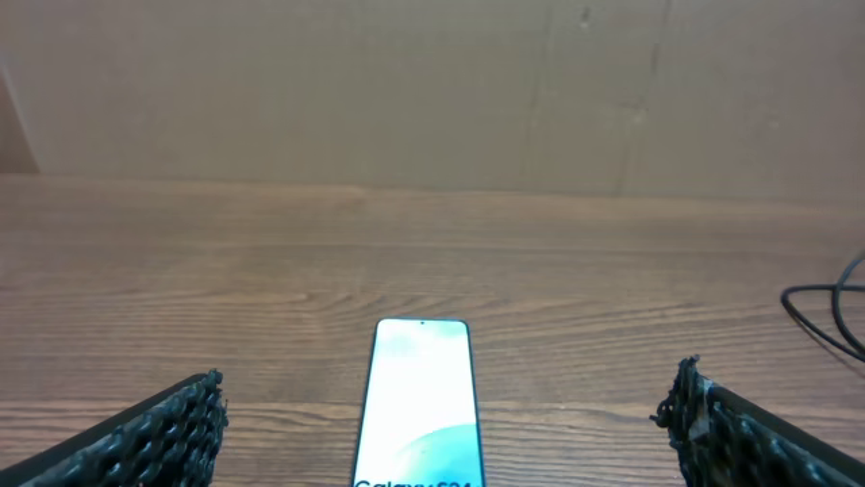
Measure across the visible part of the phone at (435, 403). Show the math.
Actual span ≈ 7.4 cm
Edges: (364, 403), (476, 403)
Apparent span = 476 − 364 = 112 px
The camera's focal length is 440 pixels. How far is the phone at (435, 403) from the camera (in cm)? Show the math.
Depth = focal length × actual span ÷ apparent span = 440 × 7.4 ÷ 112 = 29.1 cm
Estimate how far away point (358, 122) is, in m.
0.57
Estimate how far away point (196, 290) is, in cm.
38.9
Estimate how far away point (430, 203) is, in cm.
56.6
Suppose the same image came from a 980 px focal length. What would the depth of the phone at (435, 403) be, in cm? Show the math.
Depth = focal length × actual span ÷ apparent span = 980 × 7.4 ÷ 112 = 64.8 cm
